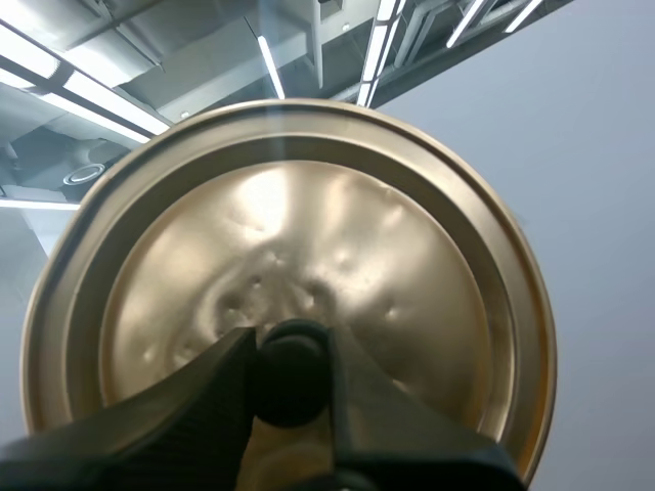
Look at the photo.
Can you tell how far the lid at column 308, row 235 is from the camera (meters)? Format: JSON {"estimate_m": 0.147}
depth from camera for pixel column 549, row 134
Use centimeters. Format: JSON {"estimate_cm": 39.3}
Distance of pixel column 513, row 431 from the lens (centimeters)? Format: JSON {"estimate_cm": 13.4}
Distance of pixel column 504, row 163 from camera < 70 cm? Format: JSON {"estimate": true}
